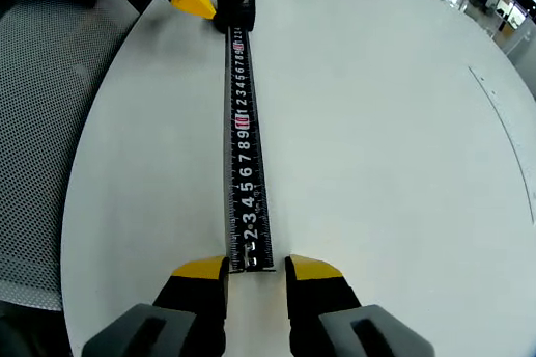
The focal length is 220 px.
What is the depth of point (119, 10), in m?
0.261
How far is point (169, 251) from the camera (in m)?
0.129
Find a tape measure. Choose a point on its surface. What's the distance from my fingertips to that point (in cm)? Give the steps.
Where the fingertips would meet: at (258, 255), depth ≈ 12.5 cm
Tape measure: at (250, 247), depth ≈ 11.1 cm
Forward = object depth - fingertip depth = 11.1 - 12.5 = -1.4 cm
Right of the fingertips ≈ -0.5 cm
Down from the fingertips ≈ -1.2 cm
Straight-line distance = sqrt(forward^2 + right^2 + down^2) = sqrt((-1.4)^2 + (-0.5)^2 + (-1.2)^2) = 1.9 cm
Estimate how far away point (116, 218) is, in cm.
13.9
